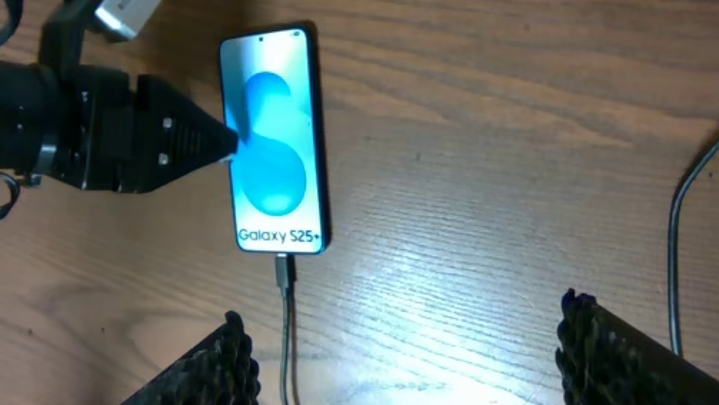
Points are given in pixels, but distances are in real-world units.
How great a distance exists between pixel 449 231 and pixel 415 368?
103 millimetres

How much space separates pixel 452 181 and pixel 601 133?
0.304 feet

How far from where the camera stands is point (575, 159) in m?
0.267

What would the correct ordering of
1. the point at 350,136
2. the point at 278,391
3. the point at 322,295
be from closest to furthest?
1. the point at 350,136
2. the point at 322,295
3. the point at 278,391

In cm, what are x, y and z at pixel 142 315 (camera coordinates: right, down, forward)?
(-18.6, 9.7, 41.6)

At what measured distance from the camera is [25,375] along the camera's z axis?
488 mm

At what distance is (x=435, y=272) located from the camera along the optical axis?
0.311m

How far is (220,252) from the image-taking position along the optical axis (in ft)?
1.228

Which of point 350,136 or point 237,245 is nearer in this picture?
point 350,136

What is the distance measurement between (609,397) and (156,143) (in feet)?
0.840

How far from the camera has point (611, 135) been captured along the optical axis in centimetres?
25.8

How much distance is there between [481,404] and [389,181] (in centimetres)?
16.3

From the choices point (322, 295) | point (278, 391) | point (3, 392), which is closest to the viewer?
point (322, 295)

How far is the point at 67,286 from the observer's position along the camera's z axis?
445 millimetres

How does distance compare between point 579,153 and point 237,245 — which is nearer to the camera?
point 579,153

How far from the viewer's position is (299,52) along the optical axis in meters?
0.310

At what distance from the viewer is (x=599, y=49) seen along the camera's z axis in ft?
0.828

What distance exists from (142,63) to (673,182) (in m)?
0.383

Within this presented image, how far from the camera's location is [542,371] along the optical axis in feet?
0.968

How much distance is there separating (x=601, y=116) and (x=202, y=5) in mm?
287

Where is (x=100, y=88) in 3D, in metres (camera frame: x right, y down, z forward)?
(-0.133, -0.059, 0.245)

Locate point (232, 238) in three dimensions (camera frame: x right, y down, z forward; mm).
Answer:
(-97, 27, 368)

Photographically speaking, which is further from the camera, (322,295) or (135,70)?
(135,70)
